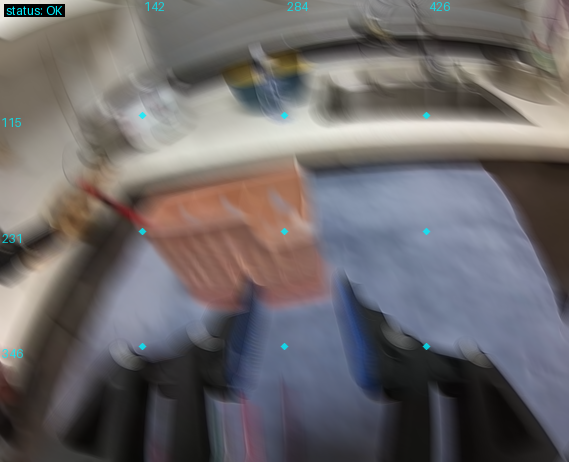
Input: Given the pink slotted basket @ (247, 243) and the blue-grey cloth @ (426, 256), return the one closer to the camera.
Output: Looks like the pink slotted basket.
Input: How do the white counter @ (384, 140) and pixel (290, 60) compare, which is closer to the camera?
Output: The white counter @ (384, 140) is closest.
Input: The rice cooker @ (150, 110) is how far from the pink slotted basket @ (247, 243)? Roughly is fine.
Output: That's roughly 0.77 m.
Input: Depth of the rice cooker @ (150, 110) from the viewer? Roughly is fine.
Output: I'd say 0.75 m.
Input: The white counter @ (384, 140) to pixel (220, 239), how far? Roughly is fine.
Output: Best guess: 0.37 m.
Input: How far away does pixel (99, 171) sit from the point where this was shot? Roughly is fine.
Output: It's 0.74 m away.
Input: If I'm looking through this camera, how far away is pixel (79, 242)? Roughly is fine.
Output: 0.52 m or so.
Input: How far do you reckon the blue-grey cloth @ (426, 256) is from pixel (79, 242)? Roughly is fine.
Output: Around 0.73 m.
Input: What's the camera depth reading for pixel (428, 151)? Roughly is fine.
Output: It's about 0.45 m away.
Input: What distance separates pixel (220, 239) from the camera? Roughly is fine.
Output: Somewhere near 0.25 m.
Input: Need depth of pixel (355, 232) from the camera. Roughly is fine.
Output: Its depth is about 0.36 m.
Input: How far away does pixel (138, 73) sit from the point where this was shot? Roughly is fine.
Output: 0.97 m from the camera.
